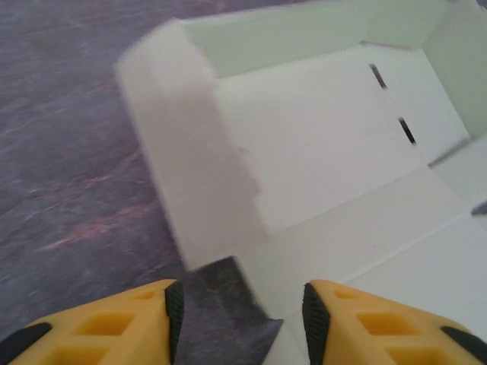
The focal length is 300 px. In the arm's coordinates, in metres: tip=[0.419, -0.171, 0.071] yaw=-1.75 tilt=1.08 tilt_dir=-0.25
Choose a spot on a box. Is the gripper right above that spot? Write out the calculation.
Box: pixel (335, 145)
Where the gripper would land: (228, 327)
Gap right in the picture ≈ 0.069 m
Gap up in the picture ≈ 0.114 m
Picture right, in the arm's axes = (cos(yaw), sin(yaw)) = (cos(-1.75), sin(-1.75)) = (-0.178, -0.984)
Picture up, in the arm's axes = (-sin(yaw), cos(yaw)) = (0.984, -0.178)
Move = gap right × picture right + gap up × picture up = 0.069 × (-0.178, -0.984) + 0.114 × (0.984, -0.178) = (0.100, -0.088) m
Goal = tip + move = (0.419, -0.171) + (0.100, -0.088) = (0.519, -0.259) m
Distance to move = √(0.100² + (-0.088)²) = 0.133 m
Lined up (within 0.02 m)? 0.133 ≥ 0.02, so no
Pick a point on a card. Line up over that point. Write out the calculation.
Card: pixel (283, 277)
Where the gripper would land: (228, 327)
Gap right in the picture ≈ 0.028 m
Gap up in the picture ≈ 0.024 m
Picture right, in the arm's axes = (cos(yaw), sin(yaw)) = (cos(-1.75), sin(-1.75)) = (-0.178, -0.984)
Picture up, in the arm's axes = (-sin(yaw), cos(yaw)) = (0.984, -0.178)
Move = gap right × picture right + gap up × picture up = 0.028 × (-0.178, -0.984) + 0.024 × (0.984, -0.178) = (0.019, -0.032) m
Goal = tip + move = (0.419, -0.171) + (0.019, -0.032) = (0.438, -0.203) m
Distance to move = √(0.019² + (-0.032)²) = 0.037 m
Already lined up (within 0.02 m)? 0.037 ≥ 0.02, so no
